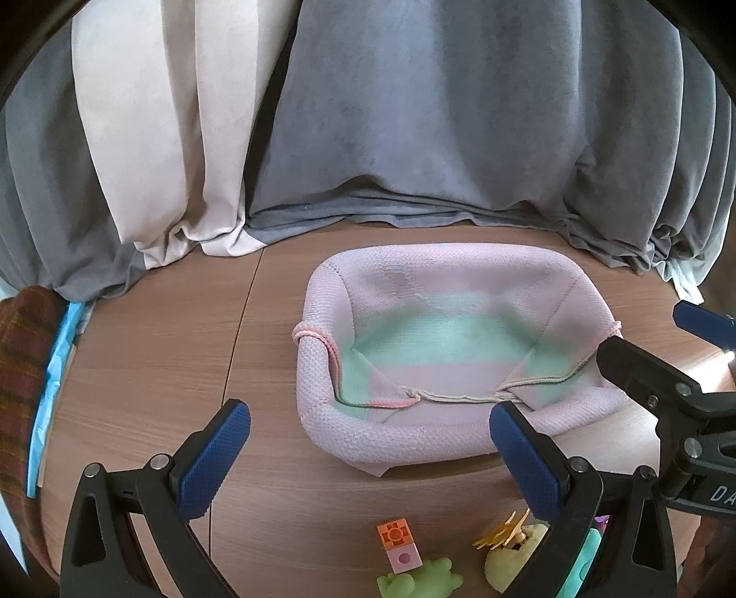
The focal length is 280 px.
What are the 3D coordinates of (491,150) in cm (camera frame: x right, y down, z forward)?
(18.0, -24.6, 33.2)

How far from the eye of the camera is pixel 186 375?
27.2cm

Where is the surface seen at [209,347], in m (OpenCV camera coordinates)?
(-0.186, 0.034, 0.295)

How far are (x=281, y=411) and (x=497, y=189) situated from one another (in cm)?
43.0

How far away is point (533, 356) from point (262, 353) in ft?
0.919

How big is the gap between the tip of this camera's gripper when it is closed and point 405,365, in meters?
0.127

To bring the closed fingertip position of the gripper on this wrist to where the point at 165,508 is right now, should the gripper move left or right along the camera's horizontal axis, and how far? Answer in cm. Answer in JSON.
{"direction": "left", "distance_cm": 5.0}

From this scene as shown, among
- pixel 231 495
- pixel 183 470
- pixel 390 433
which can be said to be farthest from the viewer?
pixel 231 495

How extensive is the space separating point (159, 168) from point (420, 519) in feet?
1.503

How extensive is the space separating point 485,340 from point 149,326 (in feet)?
1.411

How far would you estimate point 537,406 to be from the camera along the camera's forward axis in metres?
0.214

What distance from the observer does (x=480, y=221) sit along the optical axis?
0.430 m

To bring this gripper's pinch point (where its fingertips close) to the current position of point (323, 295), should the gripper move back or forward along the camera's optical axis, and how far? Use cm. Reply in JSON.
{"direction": "forward", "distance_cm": 5.4}

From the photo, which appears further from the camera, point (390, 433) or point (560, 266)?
point (560, 266)

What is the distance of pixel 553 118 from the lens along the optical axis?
24.3 centimetres

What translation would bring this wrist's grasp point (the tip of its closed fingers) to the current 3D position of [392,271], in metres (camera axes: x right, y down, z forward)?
(0.018, -0.070, 0.079)

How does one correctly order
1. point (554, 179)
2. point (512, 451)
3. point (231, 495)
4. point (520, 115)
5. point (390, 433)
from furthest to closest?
point (554, 179), point (520, 115), point (231, 495), point (390, 433), point (512, 451)

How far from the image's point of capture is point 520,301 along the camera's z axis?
0.765 feet

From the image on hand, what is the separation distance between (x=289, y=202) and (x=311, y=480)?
35.7 centimetres

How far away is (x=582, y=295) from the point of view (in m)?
0.187

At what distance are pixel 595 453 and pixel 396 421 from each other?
21.9 centimetres

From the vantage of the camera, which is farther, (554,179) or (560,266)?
(554,179)

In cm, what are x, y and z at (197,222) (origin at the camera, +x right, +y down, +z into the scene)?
(-27.7, -15.5, 38.1)

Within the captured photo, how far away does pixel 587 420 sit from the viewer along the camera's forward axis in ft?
0.413

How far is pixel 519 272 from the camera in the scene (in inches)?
8.46

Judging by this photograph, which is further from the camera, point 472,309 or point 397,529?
point 472,309

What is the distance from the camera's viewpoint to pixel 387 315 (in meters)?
0.231
